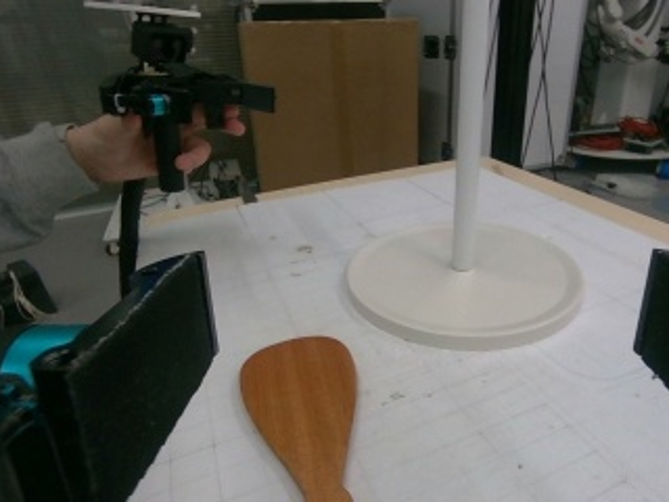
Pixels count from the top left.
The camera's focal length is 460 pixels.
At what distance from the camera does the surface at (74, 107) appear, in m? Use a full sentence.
The distance from the camera to the surface at (74, 107) is 2.366 m.
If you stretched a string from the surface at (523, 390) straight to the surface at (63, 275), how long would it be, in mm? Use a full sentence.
A straight line from the surface at (523, 390) to the surface at (63, 275) would be 2023 mm long.
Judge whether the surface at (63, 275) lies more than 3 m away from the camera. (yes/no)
no
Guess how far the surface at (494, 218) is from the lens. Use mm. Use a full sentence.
Relative to the camera, the surface at (494, 218) sits at a depth of 523 mm.
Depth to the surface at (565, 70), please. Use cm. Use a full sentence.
The range from the camera to the surface at (565, 70) is 237.5 cm.
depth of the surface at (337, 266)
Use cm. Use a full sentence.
Seen from the camera, the surface at (337, 266) lies at a depth of 45.2 cm.
